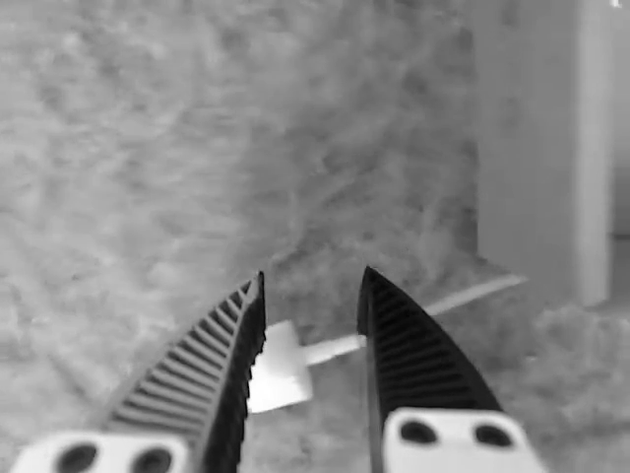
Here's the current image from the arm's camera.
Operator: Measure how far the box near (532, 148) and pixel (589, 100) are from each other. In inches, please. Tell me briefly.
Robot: Best guess: 0.7 inches.
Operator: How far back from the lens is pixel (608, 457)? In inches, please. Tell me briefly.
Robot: 5.4 inches.
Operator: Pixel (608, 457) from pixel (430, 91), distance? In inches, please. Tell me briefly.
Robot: The distance is about 4.9 inches.
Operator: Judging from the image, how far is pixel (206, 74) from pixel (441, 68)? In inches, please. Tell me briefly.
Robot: That's roughly 2.5 inches.
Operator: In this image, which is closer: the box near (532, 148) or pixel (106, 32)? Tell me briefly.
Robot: The box near (532, 148) is in front.
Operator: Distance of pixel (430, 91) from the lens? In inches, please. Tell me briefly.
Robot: 4.8 inches or so.
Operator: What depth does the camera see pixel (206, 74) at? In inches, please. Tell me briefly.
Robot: Estimated at 4.8 inches.
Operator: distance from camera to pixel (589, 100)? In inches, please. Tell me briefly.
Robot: It's about 2.8 inches away.
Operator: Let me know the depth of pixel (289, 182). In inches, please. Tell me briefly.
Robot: Roughly 5.0 inches from the viewpoint.
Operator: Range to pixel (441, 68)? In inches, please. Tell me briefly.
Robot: I'd estimate 4.8 inches.
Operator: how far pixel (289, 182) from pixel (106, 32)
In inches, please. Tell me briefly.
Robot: Estimated: 2.5 inches.
